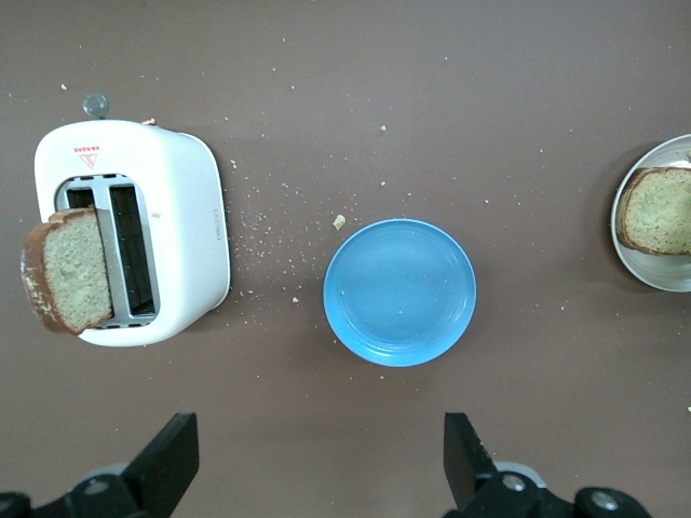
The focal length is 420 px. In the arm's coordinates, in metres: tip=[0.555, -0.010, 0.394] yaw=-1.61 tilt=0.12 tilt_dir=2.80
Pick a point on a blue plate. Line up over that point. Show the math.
Blue plate: pixel (400, 283)
Spot straight below the gripper: (351, 251)
Offset right in the picture ≈ 0.063 m
Offset up in the picture ≈ -0.046 m
Picture right, in the arm's axes = (cos(yaw), sin(yaw)) = (cos(-1.61), sin(-1.61)) = (-0.039, -0.999)
Picture up, in the arm's axes = (-sin(yaw), cos(yaw)) = (0.999, -0.039)
Move = offset right × picture right + offset up × picture up = 0.063 × (-0.039, -0.999) + (-0.046) × (0.999, -0.039) = (-0.048, -0.061) m
New position = tip + move = (0.555, -0.010) + (-0.048, -0.061) = (0.507, -0.071) m
Length of the move = √((-0.048)² + (-0.061)²) = 0.078 m
Lined up to begin with (within 0.02 m)? 0.078 ≥ 0.02, so no
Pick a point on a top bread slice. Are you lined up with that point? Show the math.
Top bread slice: pixel (63, 263)
Spot straight below the gripper: (351, 251)
Offset right in the picture ≈ -0.238 m
Offset up in the picture ≈ 0.028 m (as if seen from straight overhead; perspective puts the point's pixel below the landing spot)
Picture right, in the arm's axes = (cos(yaw), sin(yaw)) = (cos(-1.61), sin(-1.61)) = (-0.039, -0.999)
Picture up, in the arm's axes = (-sin(yaw), cos(yaw)) = (0.999, -0.039)
Move = offset right × picture right + offset up × picture up = -0.238 × (-0.039, -0.999) + 0.028 × (0.999, -0.039) = (0.037, 0.237) m
New position = tip + move = (0.555, -0.010) + (0.037, 0.237) = (0.592, 0.227) m
Length of the move = √(0.037² + 0.237²) = 0.240 m
Lined up (within 0.02 m)? 0.240 ≥ 0.02, so no
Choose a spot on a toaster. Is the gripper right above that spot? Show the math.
Toaster: pixel (149, 180)
Spot straight below the gripper: (351, 251)
Offset right in the picture ≈ -0.182 m
Offset up in the picture ≈ 0.095 m
Picture right, in the arm's axes = (cos(yaw), sin(yaw)) = (cos(-1.61), sin(-1.61)) = (-0.039, -0.999)
Picture up, in the arm's axes = (-sin(yaw), cos(yaw)) = (0.999, -0.039)
Move = offset right × picture right + offset up × picture up = -0.182 × (-0.039, -0.999) + 0.095 × (0.999, -0.039) = (0.102, 0.178) m
New position = tip + move = (0.555, -0.010) + (0.102, 0.178) = (0.657, 0.168) m
Length of the move = √(0.102² + 0.178²) = 0.205 m
Lined up (within 0.02 m)? 0.205 ≥ 0.02, so no
